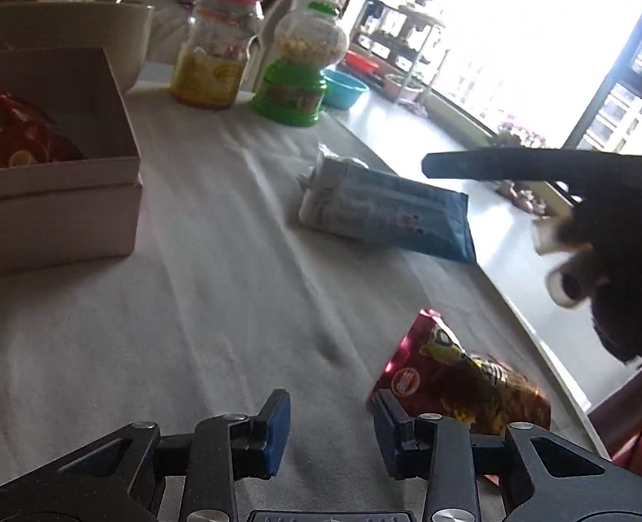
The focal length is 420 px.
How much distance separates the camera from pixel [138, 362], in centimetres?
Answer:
About 18.3 cm.
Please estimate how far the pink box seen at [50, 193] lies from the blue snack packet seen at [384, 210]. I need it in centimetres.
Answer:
Roughly 24.6 cm in a straight line.
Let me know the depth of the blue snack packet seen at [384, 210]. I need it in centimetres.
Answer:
Approximately 33.5 cm.
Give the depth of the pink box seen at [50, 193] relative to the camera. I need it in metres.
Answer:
Estimated at 0.174 m.
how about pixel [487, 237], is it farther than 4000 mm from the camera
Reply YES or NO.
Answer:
NO
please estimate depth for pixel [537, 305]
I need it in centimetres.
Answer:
I'd estimate 160.9 cm.
